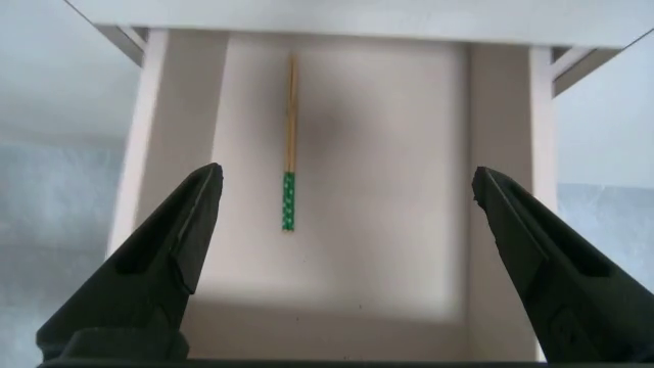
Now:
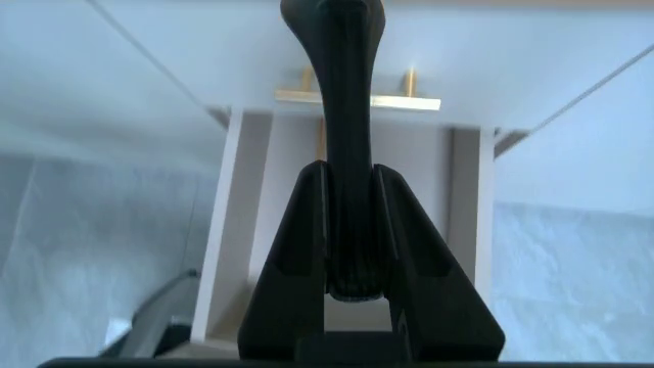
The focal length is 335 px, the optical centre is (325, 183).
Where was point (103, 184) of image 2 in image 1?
[25, 179]
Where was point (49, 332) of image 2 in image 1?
out of view
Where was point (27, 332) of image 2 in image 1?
out of view
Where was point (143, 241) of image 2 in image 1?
[78, 248]
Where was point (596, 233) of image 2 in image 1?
[614, 220]
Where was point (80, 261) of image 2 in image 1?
out of view
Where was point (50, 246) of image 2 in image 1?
out of view
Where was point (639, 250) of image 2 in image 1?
out of view
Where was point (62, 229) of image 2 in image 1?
out of view
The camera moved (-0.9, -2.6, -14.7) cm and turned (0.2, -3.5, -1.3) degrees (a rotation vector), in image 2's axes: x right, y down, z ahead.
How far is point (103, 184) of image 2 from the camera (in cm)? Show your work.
Match in image 1: (25, 179)
Lens distortion: small
Without the rotation = (25, 179) rotated by (-0.2, 3.5, 1.3) degrees = (60, 174)
Shift in x = 60 - 103 = -43 px
Pixels from centre = 60 - 325 = -265 px
Depth = (focal length * move right - pixels from centre * move ahead) / shift = (335 * (-0.9) - (-265) * (-14.7)) / (-43) = (-301.5 - 3895.5) / (-43) = -4197 / (-43) = 97.6 cm
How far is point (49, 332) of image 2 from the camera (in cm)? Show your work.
Match in image 1: out of view, so can't triangulate
Depth: about 95.1 cm
